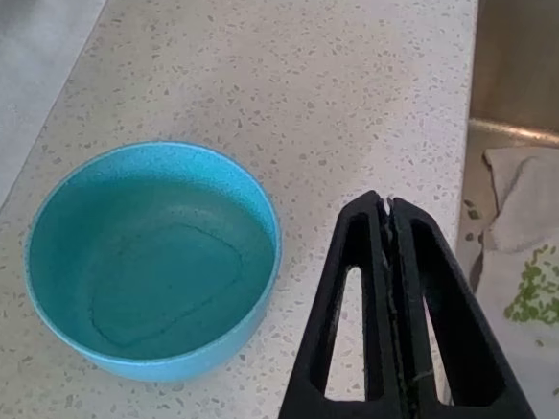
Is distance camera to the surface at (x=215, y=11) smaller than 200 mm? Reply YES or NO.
NO.

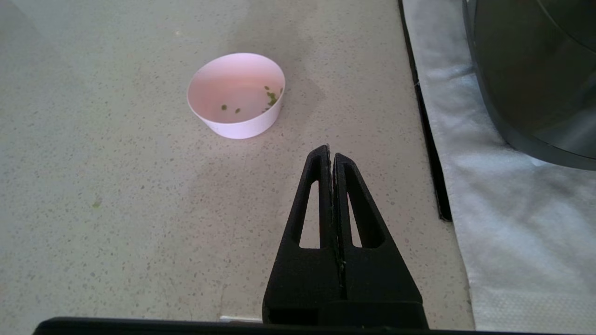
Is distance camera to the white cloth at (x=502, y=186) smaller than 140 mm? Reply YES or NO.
NO.

